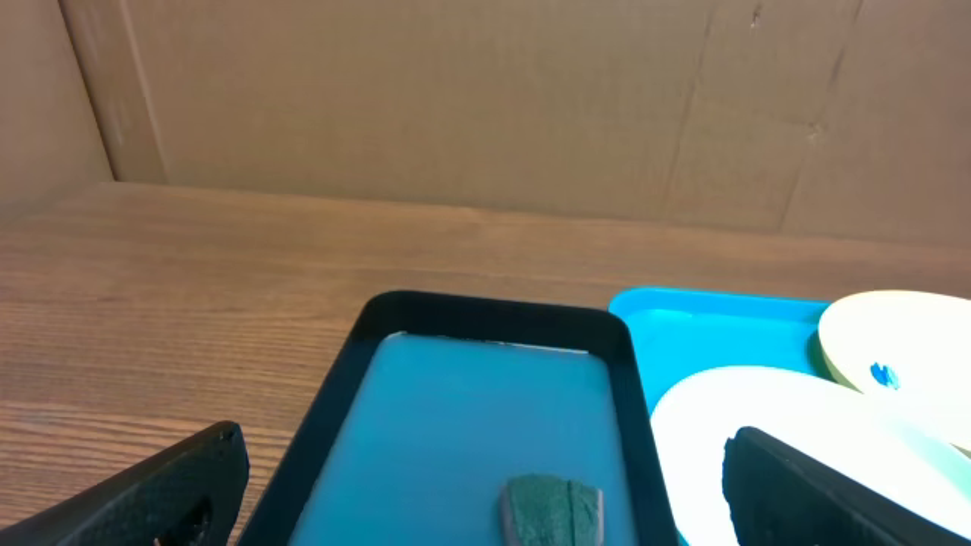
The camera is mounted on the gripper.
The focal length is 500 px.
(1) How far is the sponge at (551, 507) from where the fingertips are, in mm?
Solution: Roughly 160 mm.
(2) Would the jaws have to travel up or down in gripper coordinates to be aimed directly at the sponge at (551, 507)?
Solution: Down.
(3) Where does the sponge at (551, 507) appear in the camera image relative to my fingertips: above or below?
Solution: Below.
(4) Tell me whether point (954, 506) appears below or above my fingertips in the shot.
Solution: Below.
